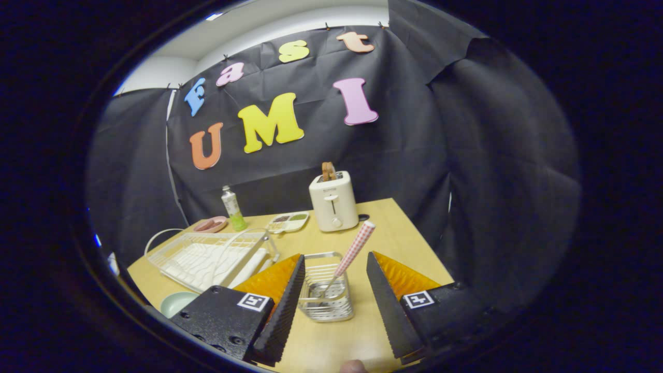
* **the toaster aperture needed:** 4.6 inches.
